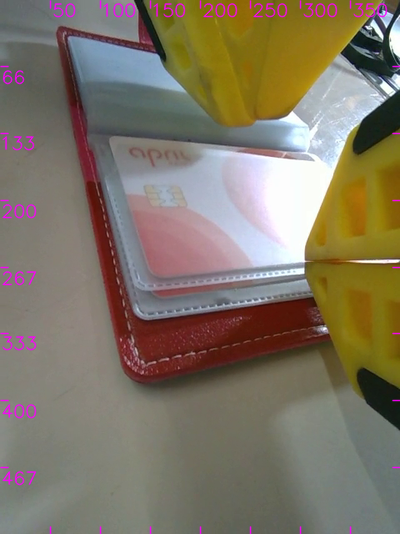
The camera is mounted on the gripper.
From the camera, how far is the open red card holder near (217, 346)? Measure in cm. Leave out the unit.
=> 7.3
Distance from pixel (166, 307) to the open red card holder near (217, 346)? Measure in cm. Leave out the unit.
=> 1.4
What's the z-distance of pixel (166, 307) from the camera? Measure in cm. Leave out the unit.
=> 7.4
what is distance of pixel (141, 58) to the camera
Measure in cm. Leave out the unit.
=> 14.1
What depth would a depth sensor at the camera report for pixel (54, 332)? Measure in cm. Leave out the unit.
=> 6.9
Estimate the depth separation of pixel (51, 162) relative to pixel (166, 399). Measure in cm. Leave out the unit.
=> 3.1
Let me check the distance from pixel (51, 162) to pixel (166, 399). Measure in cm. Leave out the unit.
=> 7.7
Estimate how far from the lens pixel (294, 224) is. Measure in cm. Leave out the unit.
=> 10.6
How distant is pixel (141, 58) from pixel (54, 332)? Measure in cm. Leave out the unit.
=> 12.7
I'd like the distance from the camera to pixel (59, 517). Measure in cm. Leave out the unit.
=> 5.1
